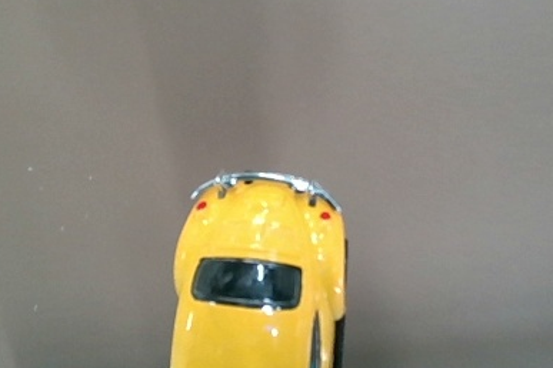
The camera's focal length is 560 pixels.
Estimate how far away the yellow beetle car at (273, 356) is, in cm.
14.3
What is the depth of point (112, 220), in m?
0.301
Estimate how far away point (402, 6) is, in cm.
25.7
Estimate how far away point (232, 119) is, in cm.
28.0
